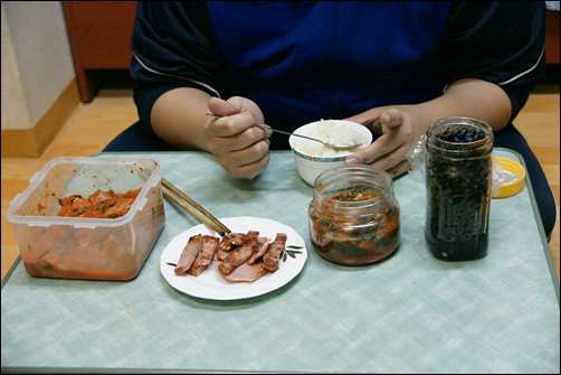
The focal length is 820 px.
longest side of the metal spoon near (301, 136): 8.3 inches
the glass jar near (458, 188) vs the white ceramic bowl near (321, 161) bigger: The glass jar
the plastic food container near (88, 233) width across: 6.8 inches
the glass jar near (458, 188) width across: 2.7 inches
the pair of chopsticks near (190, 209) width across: 0.6 inches
